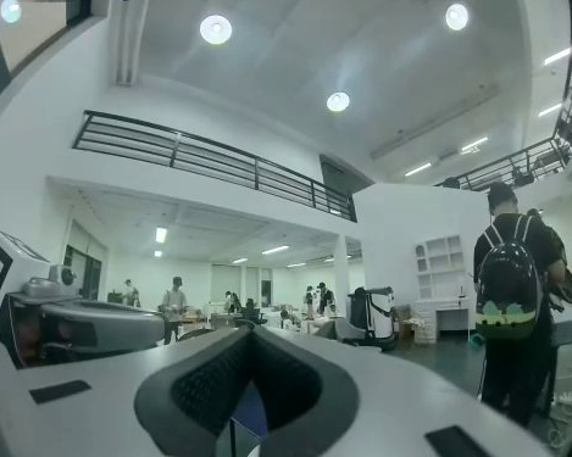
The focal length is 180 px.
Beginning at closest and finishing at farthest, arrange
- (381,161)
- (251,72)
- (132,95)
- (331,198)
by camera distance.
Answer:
(132,95) → (251,72) → (331,198) → (381,161)

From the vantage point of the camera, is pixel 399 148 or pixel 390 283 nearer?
pixel 390 283

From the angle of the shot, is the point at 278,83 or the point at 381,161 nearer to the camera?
the point at 278,83

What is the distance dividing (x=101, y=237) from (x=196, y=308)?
4.68 metres

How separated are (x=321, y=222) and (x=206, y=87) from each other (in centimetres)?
460.1

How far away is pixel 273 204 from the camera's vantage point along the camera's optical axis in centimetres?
370.7

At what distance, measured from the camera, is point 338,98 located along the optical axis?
14.091 ft

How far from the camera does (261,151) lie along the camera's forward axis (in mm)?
4458

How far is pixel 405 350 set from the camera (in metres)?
2.97

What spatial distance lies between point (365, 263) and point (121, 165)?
6182 mm

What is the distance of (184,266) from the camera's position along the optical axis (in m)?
6.91

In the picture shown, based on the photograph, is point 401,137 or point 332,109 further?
point 401,137

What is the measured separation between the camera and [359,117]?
6.00 metres

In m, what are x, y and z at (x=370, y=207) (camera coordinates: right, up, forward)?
(2.566, 0.629, 5.525)

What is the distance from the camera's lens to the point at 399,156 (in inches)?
315.26

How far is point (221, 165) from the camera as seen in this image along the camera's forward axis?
11.470 feet

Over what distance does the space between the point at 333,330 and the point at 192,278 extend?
260.39 inches

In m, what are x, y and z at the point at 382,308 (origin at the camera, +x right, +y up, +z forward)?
(1.999, -1.593, 3.465)

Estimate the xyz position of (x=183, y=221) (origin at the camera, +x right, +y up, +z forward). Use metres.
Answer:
(-2.310, 0.180, 3.751)

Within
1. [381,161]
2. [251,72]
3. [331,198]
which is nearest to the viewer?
[251,72]

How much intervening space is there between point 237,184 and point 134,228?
3.31 m

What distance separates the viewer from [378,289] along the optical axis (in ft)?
12.17

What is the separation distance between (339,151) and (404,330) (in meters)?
5.89
